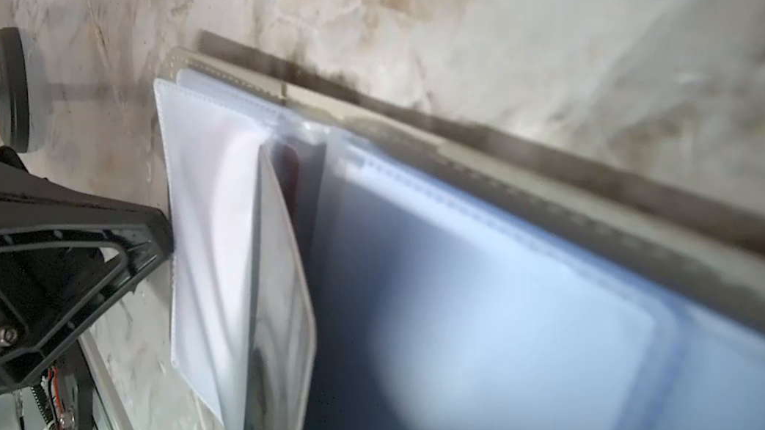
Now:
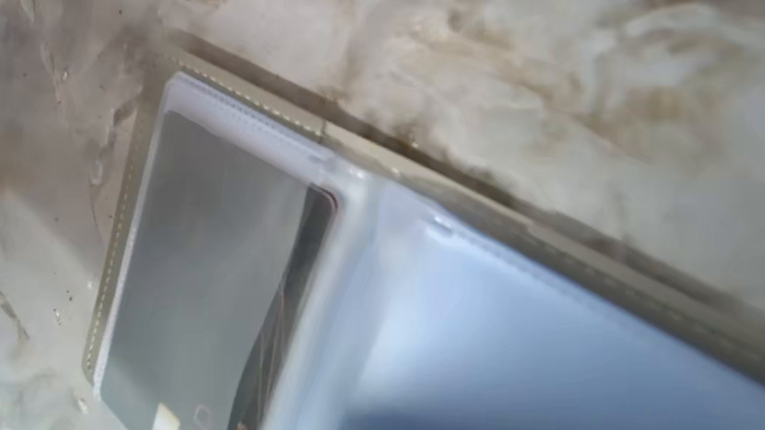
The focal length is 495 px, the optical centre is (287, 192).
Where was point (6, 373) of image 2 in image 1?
[124, 354]
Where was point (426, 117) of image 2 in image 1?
[301, 44]
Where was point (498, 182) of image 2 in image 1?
[347, 81]
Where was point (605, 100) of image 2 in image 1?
out of view
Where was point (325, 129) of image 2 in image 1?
[249, 82]
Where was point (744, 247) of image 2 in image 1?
[505, 68]
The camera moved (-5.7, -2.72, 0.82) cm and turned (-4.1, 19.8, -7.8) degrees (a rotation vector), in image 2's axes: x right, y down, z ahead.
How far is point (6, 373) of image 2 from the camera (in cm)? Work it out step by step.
In image 1: (124, 354)
Lens distortion: small, but non-square pixels can throw off triangulation
Depth by eye: about 20.6 cm
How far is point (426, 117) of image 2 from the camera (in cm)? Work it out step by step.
In image 1: (301, 44)
Lens distortion: small, but non-square pixels can throw off triangulation
Depth by eye: about 9.7 cm
